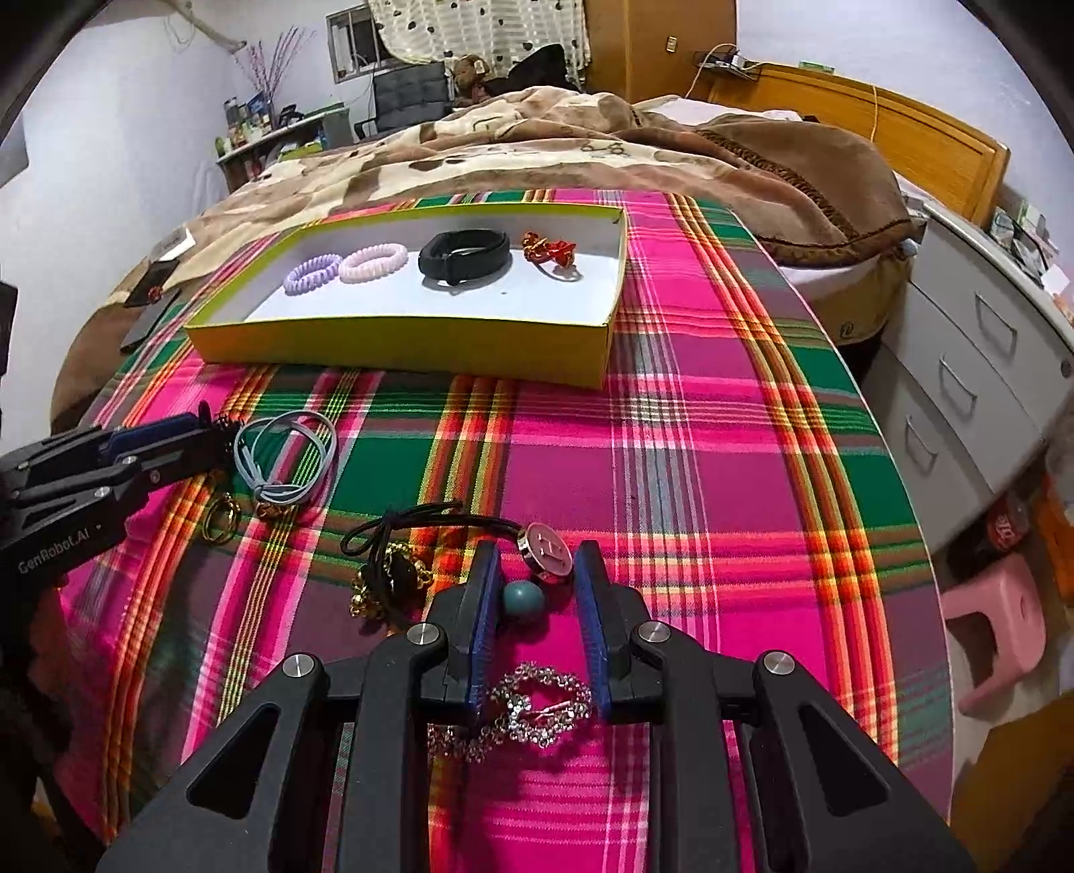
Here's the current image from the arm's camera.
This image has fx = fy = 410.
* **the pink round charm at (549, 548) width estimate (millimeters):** 19
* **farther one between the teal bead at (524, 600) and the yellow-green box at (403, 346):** yellow-green box
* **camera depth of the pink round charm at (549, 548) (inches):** 5
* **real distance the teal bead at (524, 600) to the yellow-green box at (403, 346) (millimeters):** 125
